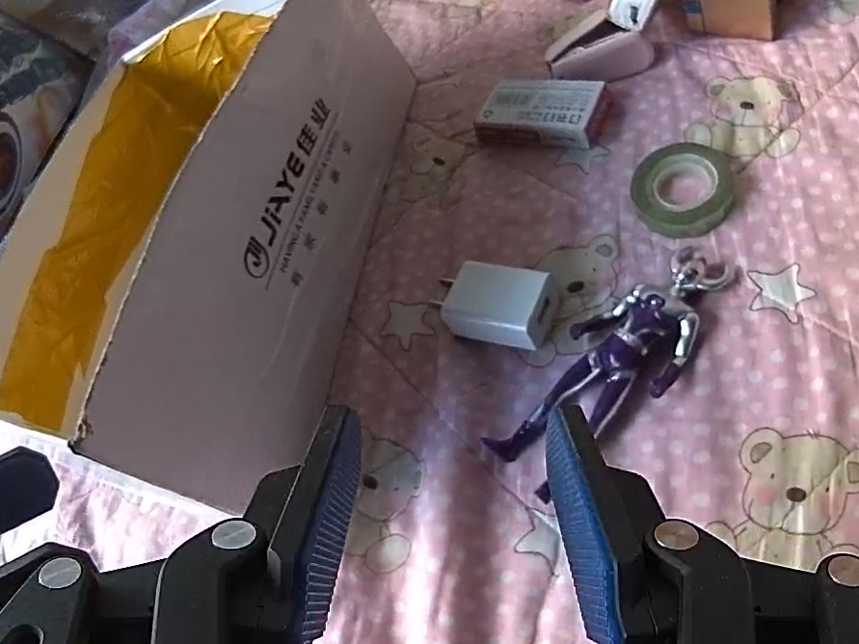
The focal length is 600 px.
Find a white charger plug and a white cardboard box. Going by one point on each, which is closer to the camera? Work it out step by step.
White charger plug: at (498, 306), depth ≈ 24.6 cm
White cardboard box: at (300, 246), depth ≈ 28.8 cm
Comparison: 24.6 < 28.8
Closer to the camera: white charger plug
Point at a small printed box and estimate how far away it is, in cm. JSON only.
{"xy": [540, 110], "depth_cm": 30.6}
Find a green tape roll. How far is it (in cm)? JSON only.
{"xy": [681, 188], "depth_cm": 25.9}
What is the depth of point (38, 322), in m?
0.343
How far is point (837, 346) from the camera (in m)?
0.187
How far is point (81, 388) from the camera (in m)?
0.367
